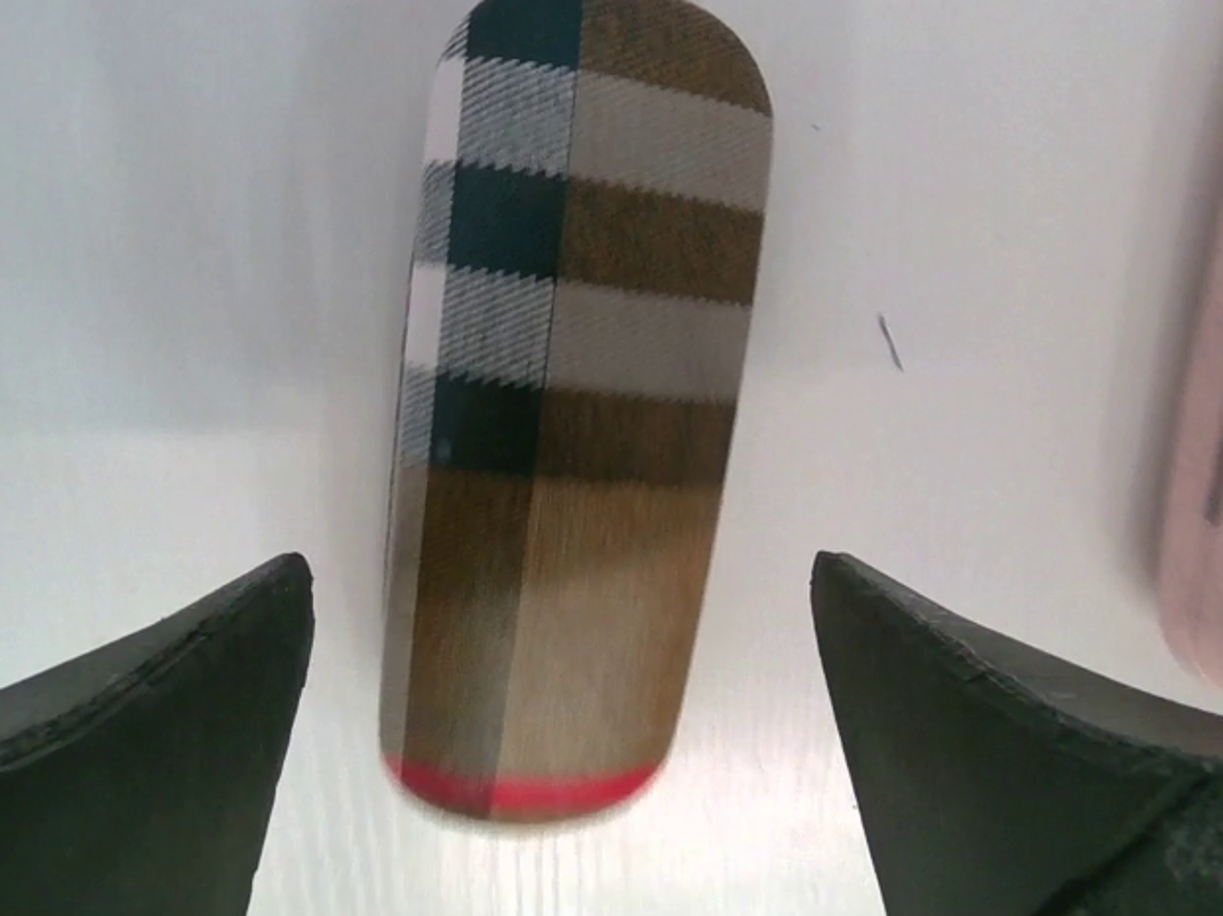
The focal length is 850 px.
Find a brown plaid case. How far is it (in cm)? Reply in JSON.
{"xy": [599, 115], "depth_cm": 13.5}
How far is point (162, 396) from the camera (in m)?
0.170
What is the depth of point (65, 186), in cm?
16.0
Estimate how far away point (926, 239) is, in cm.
17.8
